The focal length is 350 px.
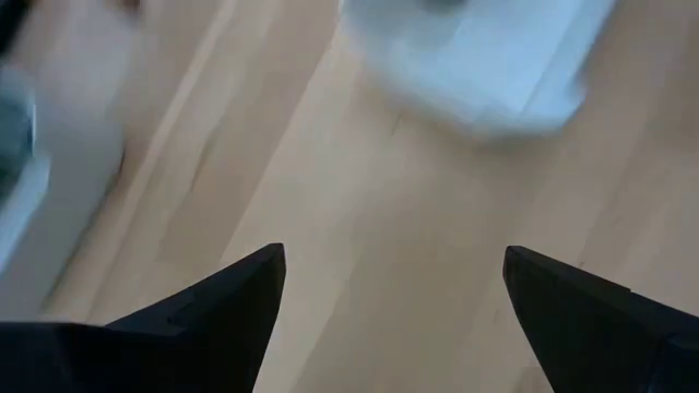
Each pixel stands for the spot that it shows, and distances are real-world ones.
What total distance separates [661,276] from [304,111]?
0.286 meters

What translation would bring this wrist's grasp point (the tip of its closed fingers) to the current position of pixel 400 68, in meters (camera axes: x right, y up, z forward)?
(0.017, 0.094, 0.090)

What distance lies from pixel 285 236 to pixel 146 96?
16.0 centimetres

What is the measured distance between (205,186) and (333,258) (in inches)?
4.53

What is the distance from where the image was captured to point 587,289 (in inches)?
2.91

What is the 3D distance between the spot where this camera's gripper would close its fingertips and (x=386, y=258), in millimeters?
158

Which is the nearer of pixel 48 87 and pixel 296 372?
pixel 296 372

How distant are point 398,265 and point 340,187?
0.240 ft

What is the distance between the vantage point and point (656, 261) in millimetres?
250

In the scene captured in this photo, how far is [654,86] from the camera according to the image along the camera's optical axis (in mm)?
253

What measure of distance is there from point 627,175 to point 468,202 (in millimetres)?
116

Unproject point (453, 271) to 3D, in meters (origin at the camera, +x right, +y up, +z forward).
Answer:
(0.074, -0.053, 0.261)

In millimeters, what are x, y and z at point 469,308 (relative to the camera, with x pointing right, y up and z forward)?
(85, -80, 259)

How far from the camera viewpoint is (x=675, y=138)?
25.1 cm

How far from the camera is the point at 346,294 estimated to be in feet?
0.873

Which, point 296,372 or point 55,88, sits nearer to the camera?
point 296,372

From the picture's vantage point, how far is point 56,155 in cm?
21.8

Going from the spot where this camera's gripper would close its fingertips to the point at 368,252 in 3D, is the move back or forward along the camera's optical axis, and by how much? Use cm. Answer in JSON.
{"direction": "forward", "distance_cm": 15.6}

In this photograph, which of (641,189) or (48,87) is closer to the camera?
(641,189)

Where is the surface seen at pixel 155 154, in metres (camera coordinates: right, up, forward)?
(-0.157, 0.036, 0.280)

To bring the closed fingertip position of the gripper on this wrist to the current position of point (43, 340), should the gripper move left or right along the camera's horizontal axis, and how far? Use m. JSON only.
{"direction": "left", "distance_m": 0.041}

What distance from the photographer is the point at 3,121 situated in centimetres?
22.4

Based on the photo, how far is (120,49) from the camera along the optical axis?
0.933 feet

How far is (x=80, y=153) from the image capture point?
0.237 m

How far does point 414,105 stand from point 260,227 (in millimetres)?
150
